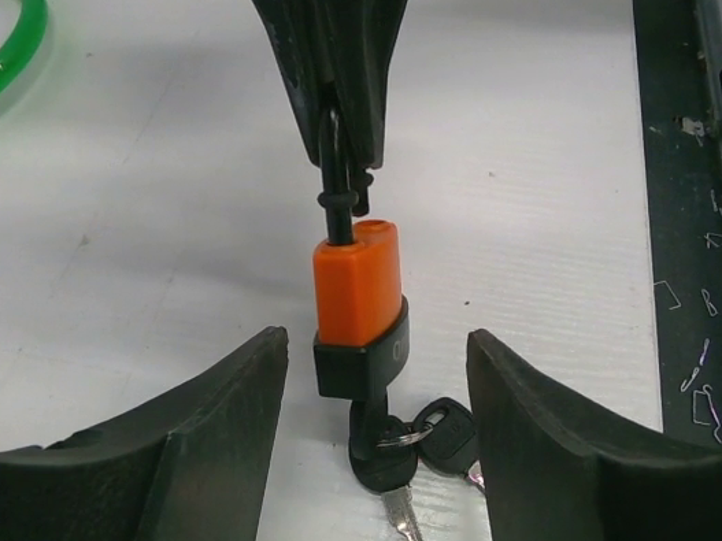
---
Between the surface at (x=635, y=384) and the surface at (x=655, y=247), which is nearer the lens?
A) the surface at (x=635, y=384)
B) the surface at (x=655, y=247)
A)

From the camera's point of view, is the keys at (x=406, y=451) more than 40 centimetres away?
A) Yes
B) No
B)

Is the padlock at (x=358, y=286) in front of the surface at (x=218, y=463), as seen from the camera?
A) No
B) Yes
A)

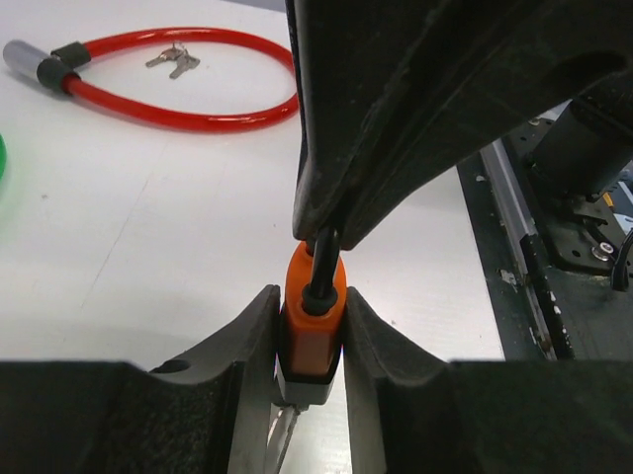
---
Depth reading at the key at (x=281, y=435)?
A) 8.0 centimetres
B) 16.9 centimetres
B)

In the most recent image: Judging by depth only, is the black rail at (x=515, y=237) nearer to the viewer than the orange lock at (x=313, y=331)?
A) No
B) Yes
A)

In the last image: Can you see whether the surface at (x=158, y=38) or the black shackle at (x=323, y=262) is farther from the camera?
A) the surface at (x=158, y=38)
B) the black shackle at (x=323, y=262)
A)

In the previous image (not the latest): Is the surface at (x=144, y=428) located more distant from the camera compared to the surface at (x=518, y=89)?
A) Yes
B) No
B)

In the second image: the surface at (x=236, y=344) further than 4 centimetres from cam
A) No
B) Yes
B)

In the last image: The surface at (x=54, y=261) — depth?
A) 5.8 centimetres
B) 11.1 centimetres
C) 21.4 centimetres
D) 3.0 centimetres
C)

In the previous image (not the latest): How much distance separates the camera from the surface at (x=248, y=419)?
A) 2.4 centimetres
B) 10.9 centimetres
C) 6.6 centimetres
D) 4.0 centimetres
B)

